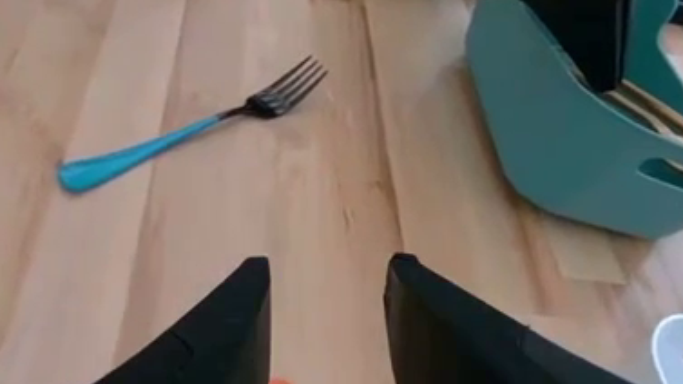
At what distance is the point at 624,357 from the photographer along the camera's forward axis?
1.055 ft

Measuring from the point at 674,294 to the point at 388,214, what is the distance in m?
0.17

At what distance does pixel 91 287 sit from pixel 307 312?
10.1 centimetres

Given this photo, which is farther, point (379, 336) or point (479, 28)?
point (479, 28)

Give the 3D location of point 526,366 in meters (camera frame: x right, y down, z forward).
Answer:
(0.021, 0.020, 0.069)

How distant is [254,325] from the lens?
7.7cm

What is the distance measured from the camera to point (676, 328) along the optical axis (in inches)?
9.30

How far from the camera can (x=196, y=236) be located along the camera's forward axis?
29.0 cm

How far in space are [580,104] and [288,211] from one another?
6.21 inches

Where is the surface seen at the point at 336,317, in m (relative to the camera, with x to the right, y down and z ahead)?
(-0.004, 0.060, 0.285)

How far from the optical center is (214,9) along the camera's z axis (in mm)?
411

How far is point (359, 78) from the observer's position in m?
0.41

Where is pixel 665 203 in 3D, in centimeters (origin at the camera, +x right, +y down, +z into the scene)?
(17.5, 0.6, 33.9)

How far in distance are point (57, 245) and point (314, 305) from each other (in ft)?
0.41

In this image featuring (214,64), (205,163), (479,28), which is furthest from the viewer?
(479,28)

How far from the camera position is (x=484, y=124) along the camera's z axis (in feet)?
1.36

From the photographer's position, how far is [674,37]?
57.2 cm

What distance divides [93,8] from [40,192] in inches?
6.29

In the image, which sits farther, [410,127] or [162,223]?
[410,127]

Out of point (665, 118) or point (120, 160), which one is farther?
point (665, 118)

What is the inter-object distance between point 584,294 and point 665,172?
0.08 metres

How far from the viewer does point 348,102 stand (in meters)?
0.39

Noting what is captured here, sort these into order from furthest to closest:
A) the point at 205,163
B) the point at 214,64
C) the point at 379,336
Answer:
the point at 214,64 → the point at 205,163 → the point at 379,336
